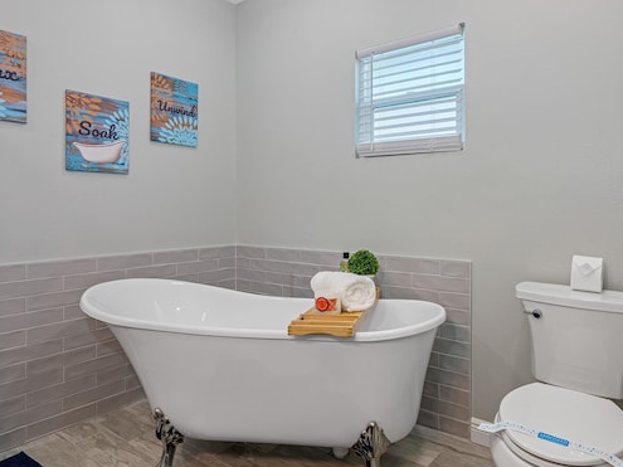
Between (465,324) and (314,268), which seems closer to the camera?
(465,324)

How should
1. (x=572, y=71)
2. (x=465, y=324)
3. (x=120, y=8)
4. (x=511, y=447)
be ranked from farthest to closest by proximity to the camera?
(x=120, y=8), (x=465, y=324), (x=572, y=71), (x=511, y=447)

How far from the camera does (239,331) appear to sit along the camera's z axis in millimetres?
1624

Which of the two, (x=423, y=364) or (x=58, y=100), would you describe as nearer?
(x=423, y=364)

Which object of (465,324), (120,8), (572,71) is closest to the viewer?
(572,71)

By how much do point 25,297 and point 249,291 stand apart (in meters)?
1.33

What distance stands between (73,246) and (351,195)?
157 cm

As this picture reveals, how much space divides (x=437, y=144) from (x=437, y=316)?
91 cm

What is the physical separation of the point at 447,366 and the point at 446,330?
190 mm

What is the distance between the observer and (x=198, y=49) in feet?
9.42

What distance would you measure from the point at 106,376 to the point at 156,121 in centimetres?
155

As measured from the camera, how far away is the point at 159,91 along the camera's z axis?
8.79 feet

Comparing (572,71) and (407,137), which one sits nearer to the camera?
(572,71)

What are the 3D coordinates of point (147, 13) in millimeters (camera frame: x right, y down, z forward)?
(-999, -1354, 2602)

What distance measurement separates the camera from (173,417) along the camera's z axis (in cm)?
183

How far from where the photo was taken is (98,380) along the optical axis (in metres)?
2.47

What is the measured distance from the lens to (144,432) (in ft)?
7.50

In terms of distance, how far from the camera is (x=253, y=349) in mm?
1633

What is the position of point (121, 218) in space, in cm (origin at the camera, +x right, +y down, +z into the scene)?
(-112, -9, 255)

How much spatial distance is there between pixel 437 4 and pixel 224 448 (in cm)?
249

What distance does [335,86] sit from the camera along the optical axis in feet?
8.33

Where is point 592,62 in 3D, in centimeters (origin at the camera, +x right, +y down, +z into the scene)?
(120, -73, 169)

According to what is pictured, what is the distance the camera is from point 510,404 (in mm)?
1420
